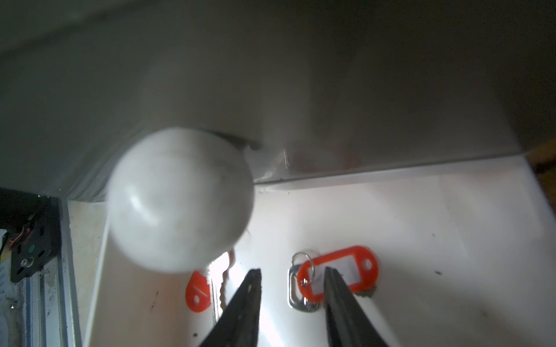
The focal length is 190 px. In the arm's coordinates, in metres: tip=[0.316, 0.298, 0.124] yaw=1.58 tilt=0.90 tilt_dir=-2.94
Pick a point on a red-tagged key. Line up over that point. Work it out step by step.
Red-tagged key: at (354, 262)
Where the gripper would land: (299, 275)
Error right in the image ~ 0.034 m
Error up in the image ~ 0.008 m
Image right, in the arm's axes = (cos(yaw), sin(yaw)) = (cos(1.58), sin(1.58)) = (-0.009, 1.000)
Image up, in the arm's axes = (-sin(yaw), cos(yaw)) = (-1.000, -0.009)
Move = error right * image right + error up * image up = 0.034 * (-0.009, 1.000) + 0.008 * (-1.000, -0.009) = (-0.008, 0.034) m
Target = tip + move = (0.316, 0.298) + (-0.008, 0.034) = (0.308, 0.332) m
Length of the move = sqrt((-0.008)**2 + 0.034**2) = 0.035 m
Lined up to begin with (within 0.02 m)? 0.035 >= 0.02, so no
